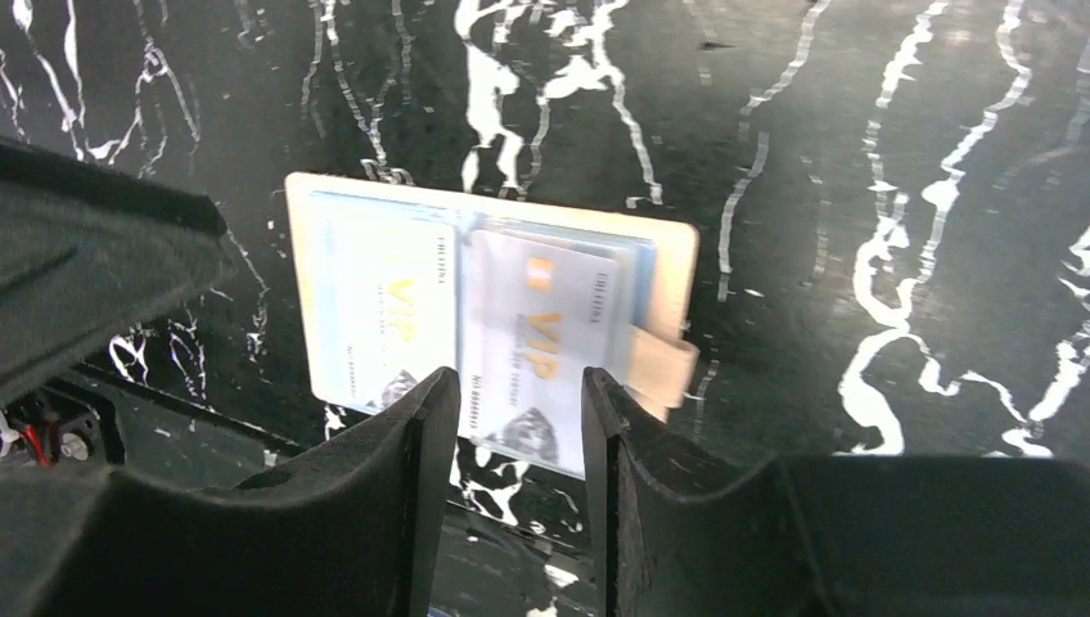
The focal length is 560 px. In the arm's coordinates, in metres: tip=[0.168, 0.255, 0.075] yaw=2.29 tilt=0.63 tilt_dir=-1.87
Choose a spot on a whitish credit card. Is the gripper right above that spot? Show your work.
Whitish credit card: at (539, 324)
Where the gripper would land: (571, 320)
Offset right in the picture ≈ -0.013 m
Offset up in the picture ≈ -0.004 m
Picture right, in the arm's axes = (cos(yaw), sin(yaw)) = (cos(2.29), sin(2.29)) = (-0.659, 0.752)
Picture up, in the arm's axes = (-sin(yaw), cos(yaw)) = (-0.752, -0.659)
Move = offset right × picture right + offset up × picture up = -0.013 × (-0.659, 0.752) + (-0.004) × (-0.752, -0.659) = (0.012, -0.007) m
Target = tip + move = (0.168, 0.255) + (0.012, -0.007) = (0.180, 0.248) m
Distance to move = √(0.012² + (-0.007)²) = 0.014 m
Lined up (within 0.02 m)? 0.014 < 0.02, so yes
